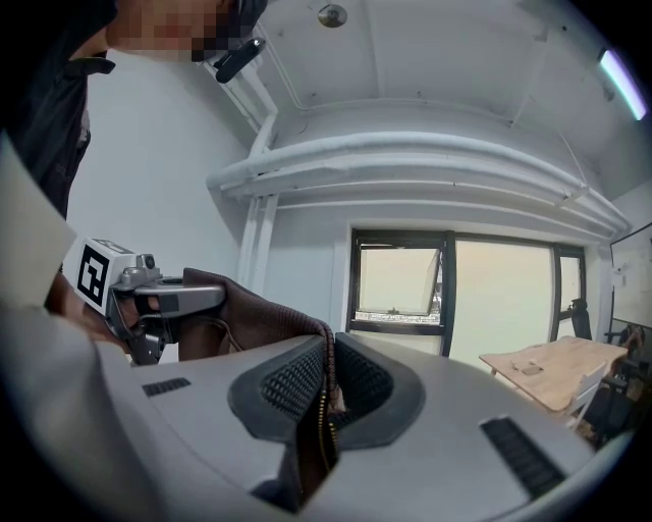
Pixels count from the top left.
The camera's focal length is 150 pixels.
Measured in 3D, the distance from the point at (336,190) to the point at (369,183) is 0.9 feet.
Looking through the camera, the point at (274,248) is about 4.6 feet away.
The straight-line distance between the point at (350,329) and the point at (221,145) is 7.2 feet.
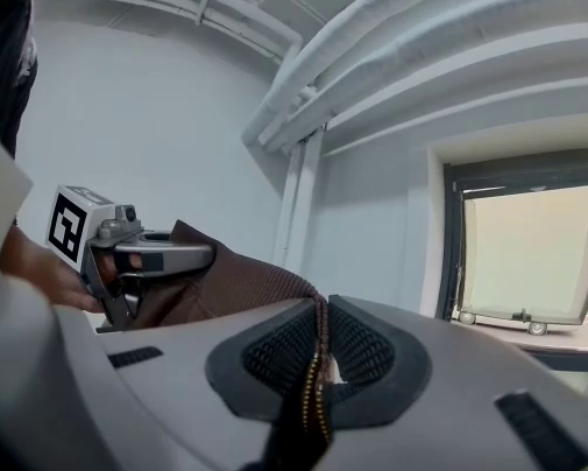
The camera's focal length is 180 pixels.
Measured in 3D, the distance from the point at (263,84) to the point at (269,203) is 3.7 feet.
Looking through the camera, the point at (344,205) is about 3.3 feet away.
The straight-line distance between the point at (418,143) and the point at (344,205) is 1.7 feet.
